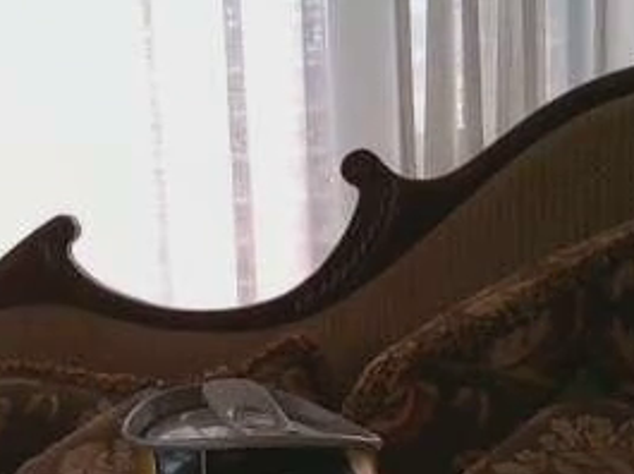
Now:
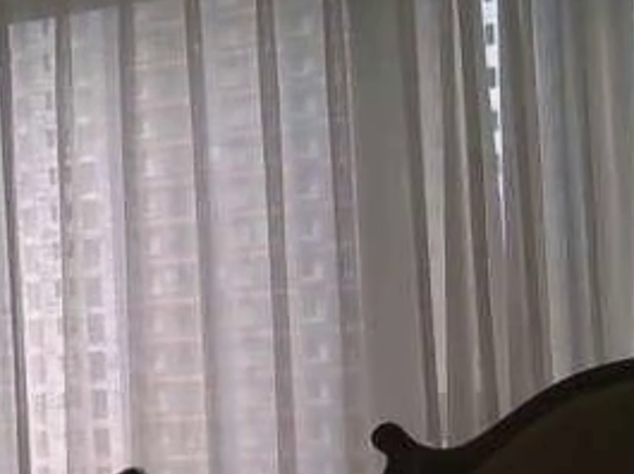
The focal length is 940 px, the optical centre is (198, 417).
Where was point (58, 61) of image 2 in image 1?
out of view
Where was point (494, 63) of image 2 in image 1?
out of view
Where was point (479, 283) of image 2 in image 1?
out of view
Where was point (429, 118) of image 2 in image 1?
out of view
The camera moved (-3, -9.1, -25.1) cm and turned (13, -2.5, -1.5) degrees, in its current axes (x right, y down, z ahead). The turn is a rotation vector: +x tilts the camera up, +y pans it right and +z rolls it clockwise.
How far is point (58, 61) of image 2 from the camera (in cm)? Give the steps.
Same point in image 1: out of view, so can't triangulate
Depth ≈ 265.4 cm
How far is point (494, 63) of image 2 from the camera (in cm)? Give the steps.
Same point in image 1: out of view, so can't triangulate
Depth ≈ 236.7 cm
